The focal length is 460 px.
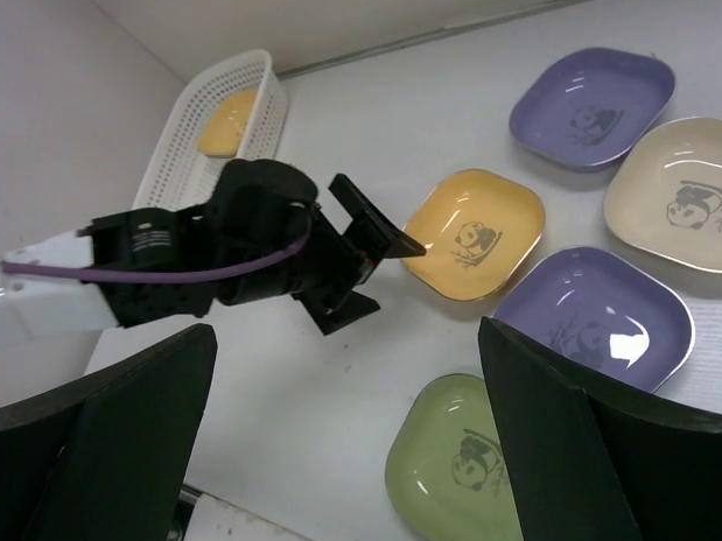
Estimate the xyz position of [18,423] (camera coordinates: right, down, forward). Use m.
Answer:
(-0.054, 0.024, 0.071)

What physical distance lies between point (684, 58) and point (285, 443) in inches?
23.98

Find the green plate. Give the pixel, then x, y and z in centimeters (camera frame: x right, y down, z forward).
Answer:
(467, 461), at (9.7, 17.5, 42.0)

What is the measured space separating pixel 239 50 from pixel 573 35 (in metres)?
0.59

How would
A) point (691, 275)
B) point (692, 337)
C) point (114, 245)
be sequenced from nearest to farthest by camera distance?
point (114, 245) → point (692, 337) → point (691, 275)

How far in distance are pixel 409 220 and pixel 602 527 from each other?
1.553 feet

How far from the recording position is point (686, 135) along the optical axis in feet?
1.41

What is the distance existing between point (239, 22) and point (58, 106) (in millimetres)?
348

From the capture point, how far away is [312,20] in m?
0.77

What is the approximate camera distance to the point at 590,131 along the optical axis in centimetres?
50.1

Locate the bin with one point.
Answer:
[263,99]

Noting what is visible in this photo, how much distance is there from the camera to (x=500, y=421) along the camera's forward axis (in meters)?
0.13

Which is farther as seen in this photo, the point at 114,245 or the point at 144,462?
the point at 114,245

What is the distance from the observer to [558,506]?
90mm

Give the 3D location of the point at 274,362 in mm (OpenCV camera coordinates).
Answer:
(-111, 118, 592)

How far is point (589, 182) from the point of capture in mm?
480

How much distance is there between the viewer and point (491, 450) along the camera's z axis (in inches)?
16.30

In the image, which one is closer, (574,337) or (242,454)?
(574,337)

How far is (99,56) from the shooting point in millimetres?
857
